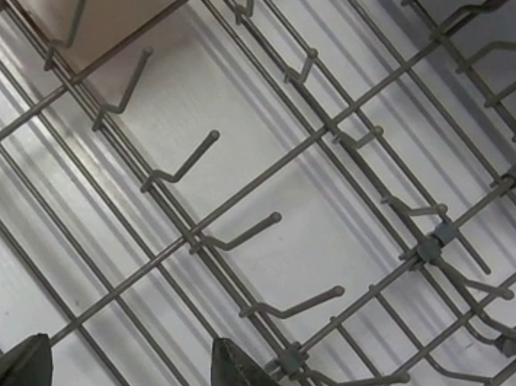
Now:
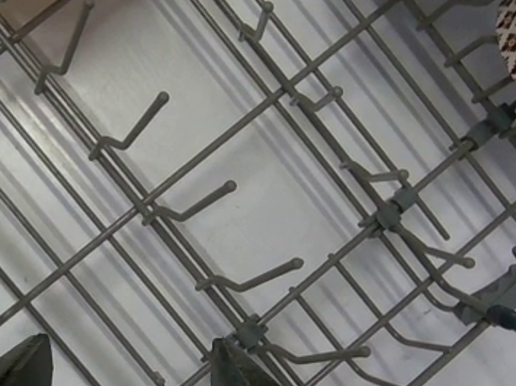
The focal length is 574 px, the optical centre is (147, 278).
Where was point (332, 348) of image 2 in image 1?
[371, 376]
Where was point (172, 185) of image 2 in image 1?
[218, 216]
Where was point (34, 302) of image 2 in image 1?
[85, 324]
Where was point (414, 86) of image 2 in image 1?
[455, 125]
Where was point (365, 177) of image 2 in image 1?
[405, 212]
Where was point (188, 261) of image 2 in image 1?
[232, 290]
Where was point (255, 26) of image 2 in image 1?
[300, 70]
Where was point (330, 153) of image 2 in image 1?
[371, 188]
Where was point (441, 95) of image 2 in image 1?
[481, 133]
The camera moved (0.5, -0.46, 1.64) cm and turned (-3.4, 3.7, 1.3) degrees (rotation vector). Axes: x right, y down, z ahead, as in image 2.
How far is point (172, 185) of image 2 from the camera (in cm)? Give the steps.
In image 1: (218, 216)
Lens distortion: small
Corrected for the turn = (218, 216) rotated by (3.4, -3.7, -1.3) degrees = (179, 181)
Disparity in x = 179 - 172 = 7 px, too small to triangulate
Estimated depth ≈ 32.7 cm
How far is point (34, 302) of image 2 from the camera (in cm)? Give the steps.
In image 1: (85, 324)
Lens distortion: small
Corrected for the turn = (85, 324) rotated by (3.4, -3.7, -1.3) degrees = (48, 292)
Disparity in x = 48 - 34 = 14 px
Pixels from centre = 48 - 147 = -99 px
Depth = (focal length · move right - pixels from centre · move ahead) / disparity = (574 · 0.5 - (-99) · 1.64) / 14 = (287 - (-162.36)) / 14 = 449.36 / 14 = 32.1 cm
